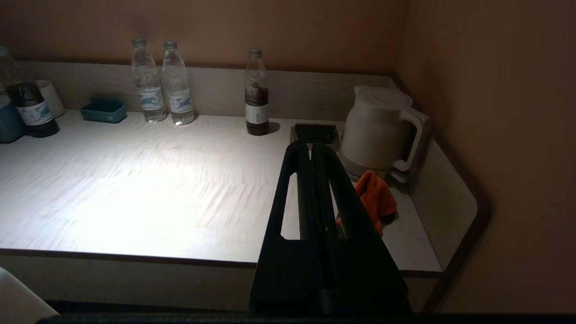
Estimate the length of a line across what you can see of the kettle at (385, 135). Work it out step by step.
Physical span: about 17.1 cm
Endpoints: (345, 127), (424, 143)
Span in the image = sqrt((424 - 345)^2 + (143 - 127)^2) = 81 px
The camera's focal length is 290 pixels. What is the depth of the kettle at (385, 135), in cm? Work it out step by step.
Depth = focal length * physical span / span in the image = 290 * 17.1 / 81 = 61.2 cm
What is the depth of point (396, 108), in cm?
56.3
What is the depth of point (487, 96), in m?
0.422
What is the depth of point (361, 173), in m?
0.646
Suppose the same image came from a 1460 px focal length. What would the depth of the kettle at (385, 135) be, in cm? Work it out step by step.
Depth = focal length * physical span / span in the image = 1460 * 17.1 / 81 = 308.2 cm
